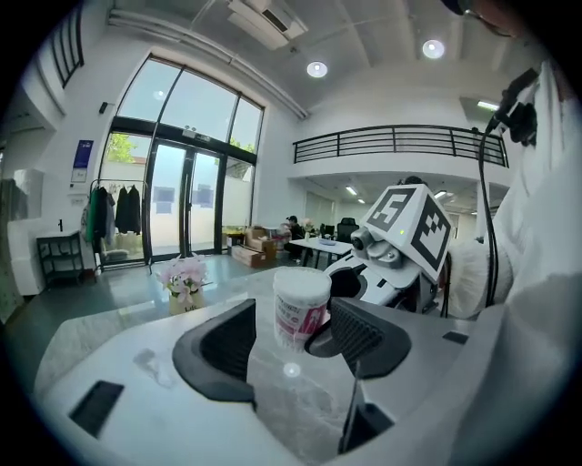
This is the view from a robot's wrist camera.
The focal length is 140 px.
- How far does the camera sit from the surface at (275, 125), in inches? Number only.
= 138.3
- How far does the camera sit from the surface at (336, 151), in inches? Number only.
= 137.1
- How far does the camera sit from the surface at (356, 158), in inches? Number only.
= 121.9
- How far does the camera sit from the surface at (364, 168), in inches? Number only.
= 118.2
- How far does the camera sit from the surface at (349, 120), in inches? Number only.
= 124.1
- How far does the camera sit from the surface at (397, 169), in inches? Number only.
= 99.8
